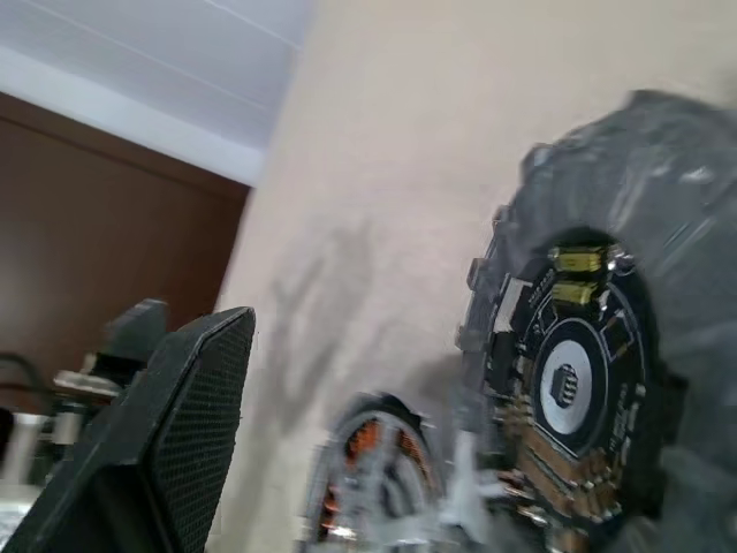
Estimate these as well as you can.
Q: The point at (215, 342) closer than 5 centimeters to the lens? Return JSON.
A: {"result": false}
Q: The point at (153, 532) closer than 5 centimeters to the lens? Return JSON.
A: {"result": false}
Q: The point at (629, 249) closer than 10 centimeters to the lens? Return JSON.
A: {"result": true}
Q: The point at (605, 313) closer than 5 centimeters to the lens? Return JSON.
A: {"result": false}
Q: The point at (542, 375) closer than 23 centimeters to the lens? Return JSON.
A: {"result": true}
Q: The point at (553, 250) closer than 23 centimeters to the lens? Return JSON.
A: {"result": true}
